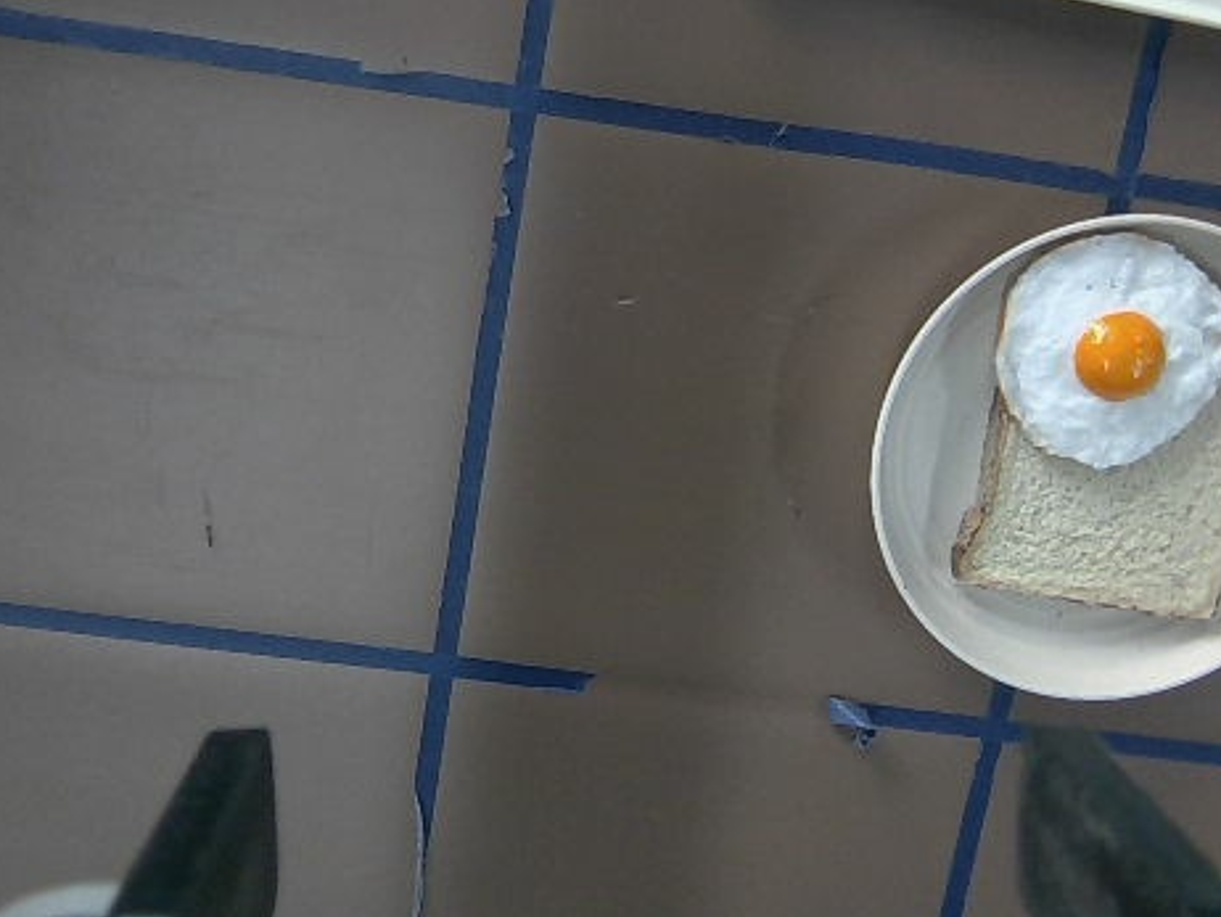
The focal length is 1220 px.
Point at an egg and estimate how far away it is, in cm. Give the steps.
Position in the image: (1111, 342)
Edge pixels: (1025, 429), (1191, 263)
Span in pixels = √((1191 - 1025)² + (429 - 263)²) = 235 px
Physical span ≈ 9.0 cm
Depth = focal length · physical span / span in pixels = 1220 · 9.0 / 235 = 46.7 cm
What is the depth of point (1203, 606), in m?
0.499
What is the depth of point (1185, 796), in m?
0.541
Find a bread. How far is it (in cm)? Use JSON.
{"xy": [1135, 537], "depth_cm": 49.6}
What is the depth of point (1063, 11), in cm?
47.4
